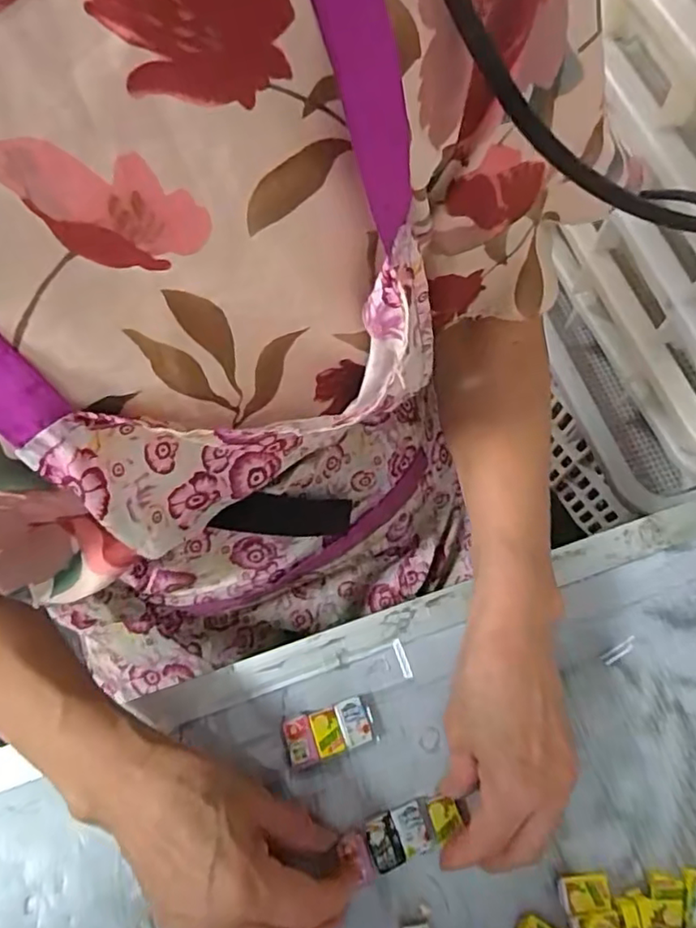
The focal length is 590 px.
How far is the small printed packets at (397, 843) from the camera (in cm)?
34.4
